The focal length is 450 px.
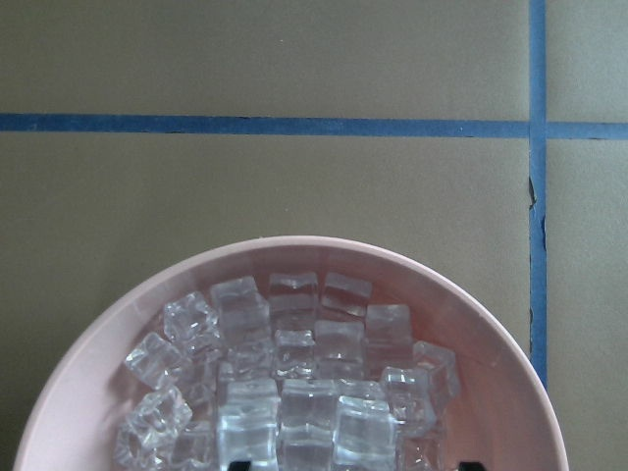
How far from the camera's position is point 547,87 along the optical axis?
27.2 centimetres

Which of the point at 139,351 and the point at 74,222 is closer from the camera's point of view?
the point at 139,351

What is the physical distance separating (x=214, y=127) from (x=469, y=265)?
0.169m

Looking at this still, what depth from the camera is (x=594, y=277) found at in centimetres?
27.3

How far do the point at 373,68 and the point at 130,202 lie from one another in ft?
0.523

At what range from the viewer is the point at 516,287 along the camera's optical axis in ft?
0.885

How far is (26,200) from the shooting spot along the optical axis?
0.253 m

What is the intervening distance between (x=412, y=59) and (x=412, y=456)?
21.6 centimetres

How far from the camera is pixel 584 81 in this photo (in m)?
0.273

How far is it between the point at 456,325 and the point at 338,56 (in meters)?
0.166

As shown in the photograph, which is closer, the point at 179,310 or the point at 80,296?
the point at 179,310

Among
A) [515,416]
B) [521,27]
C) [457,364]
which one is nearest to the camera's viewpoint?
[515,416]

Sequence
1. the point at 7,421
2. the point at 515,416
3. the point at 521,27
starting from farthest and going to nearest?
the point at 521,27, the point at 7,421, the point at 515,416

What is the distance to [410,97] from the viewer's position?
0.267 meters

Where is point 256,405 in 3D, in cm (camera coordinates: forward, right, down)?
(20.4, -2.6, 7.7)

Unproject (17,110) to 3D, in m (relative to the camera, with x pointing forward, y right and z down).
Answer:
(0.253, -0.167, -0.069)

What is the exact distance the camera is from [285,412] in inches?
8.01

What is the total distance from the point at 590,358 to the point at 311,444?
0.598 feet

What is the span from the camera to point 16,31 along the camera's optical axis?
25.4cm

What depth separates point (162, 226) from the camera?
0.257m

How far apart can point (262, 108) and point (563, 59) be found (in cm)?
18.3

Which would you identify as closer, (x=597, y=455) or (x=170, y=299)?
(x=170, y=299)

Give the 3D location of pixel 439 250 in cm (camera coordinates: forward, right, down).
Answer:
(26.7, 7.3, 1.0)
